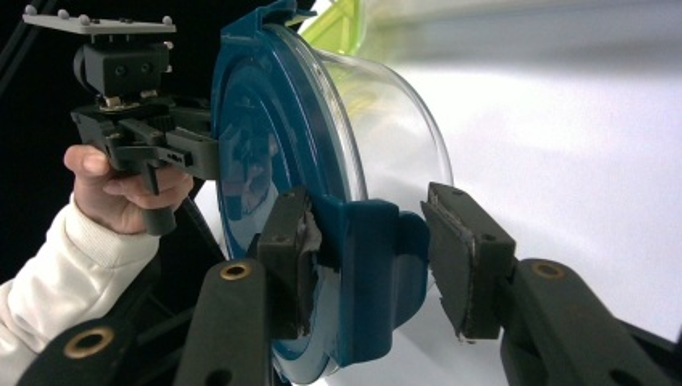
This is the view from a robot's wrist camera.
**Tell me how much more distant the surface at [100, 264] is than the surface at [674, 250]. (in cm)**
Roughly 17.8 centimeters farther from the camera.

**checking depth order, the surface at [61, 174] or the surface at [422, 32] nearer the camera?**
It's the surface at [422, 32].

**Am I right that the surface at [660, 74] is closer to the camera than the surface at [164, 119], or not? (yes/no)**
yes

**Tell me if the surface at [24, 185] is beyond 70 centimeters from the camera. (yes/no)**
yes

**how far between the surface at [100, 264] and the surface at [61, 174]
(in cm)**
I'd say 94.1 centimeters.

